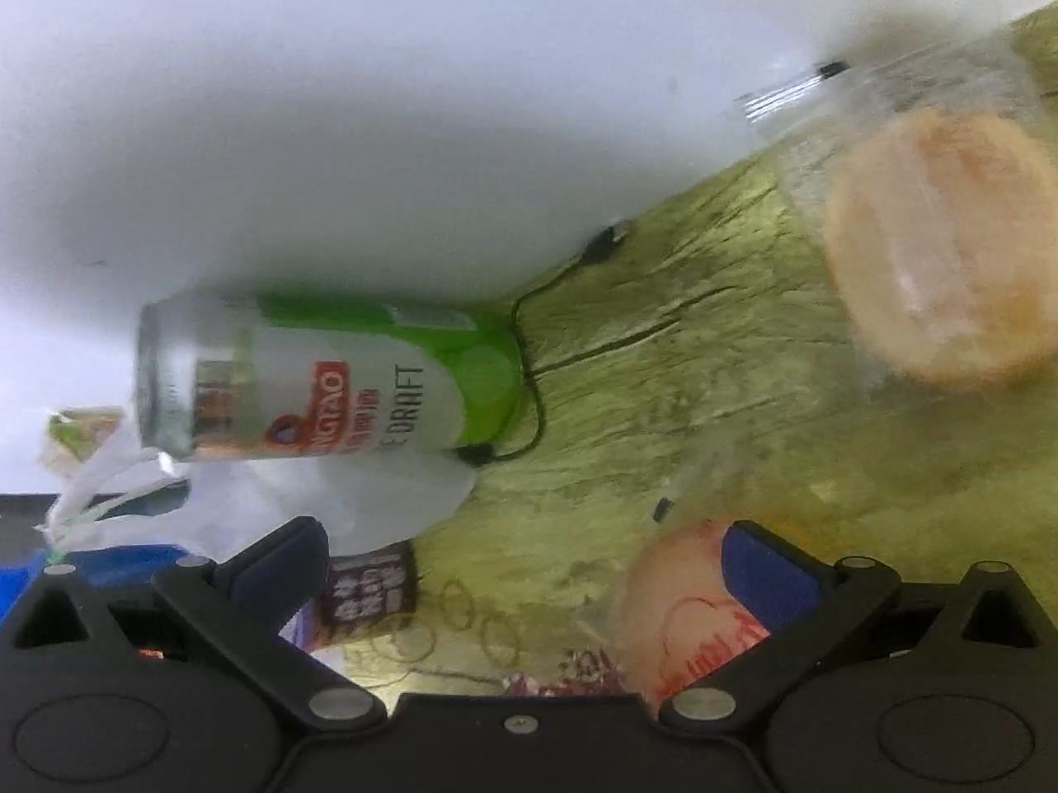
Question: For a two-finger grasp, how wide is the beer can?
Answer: ~60 millimeters.

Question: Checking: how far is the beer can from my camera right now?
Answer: ~199 millimeters.

